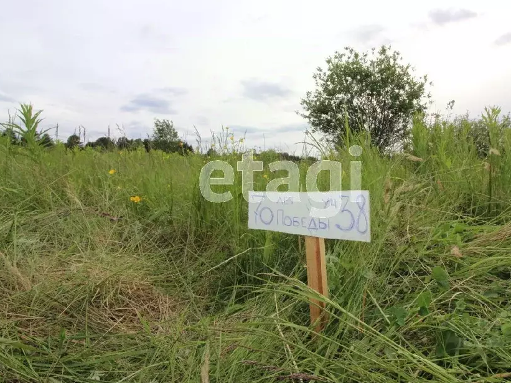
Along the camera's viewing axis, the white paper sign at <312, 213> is 3.6 feet out.
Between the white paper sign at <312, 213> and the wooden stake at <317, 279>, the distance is 0.5 feet.
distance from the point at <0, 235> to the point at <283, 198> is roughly 3.6 feet
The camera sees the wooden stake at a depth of 3.5 feet.
